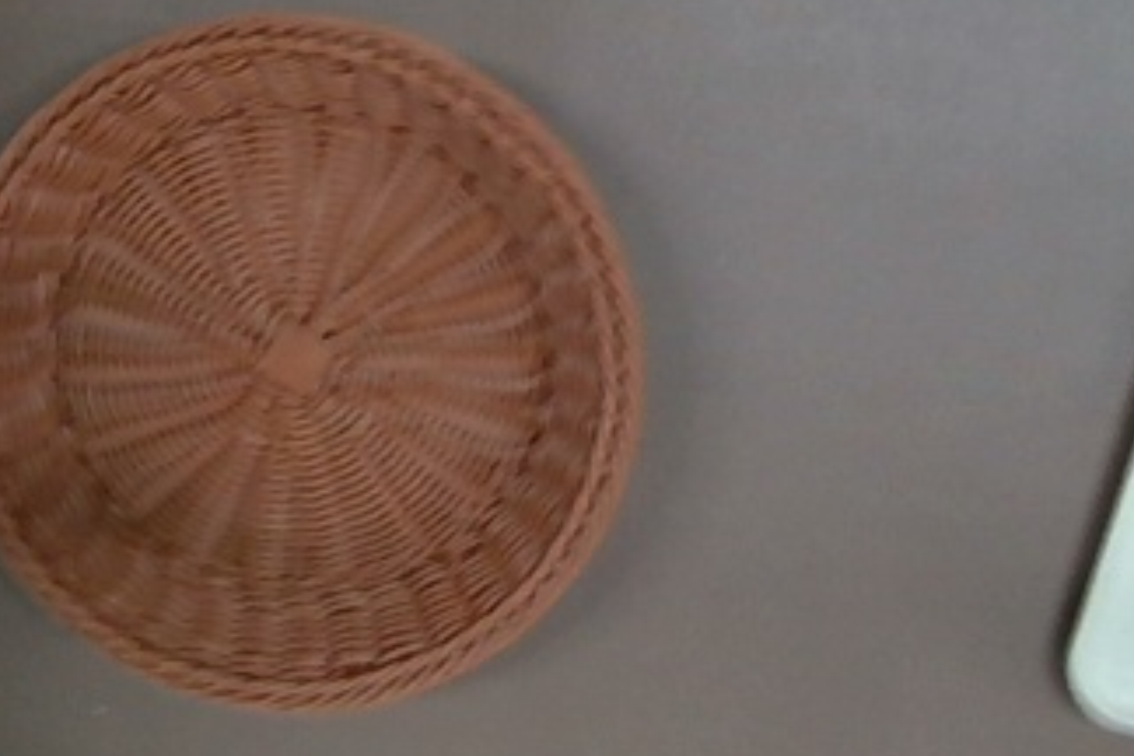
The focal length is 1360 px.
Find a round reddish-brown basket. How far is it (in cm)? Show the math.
Location: (288, 344)
Endpoints: (288, 19), (288, 708)
Size in pixels = 708 - 19 = 689 px
Actual size ~ 28.7 cm
Depth = focal length * actual size / size in pixels = 1360 * 28.7 / 689 = 56.7 cm
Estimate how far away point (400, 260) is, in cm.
58.1
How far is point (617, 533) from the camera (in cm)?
61.9
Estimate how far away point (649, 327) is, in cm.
60.1
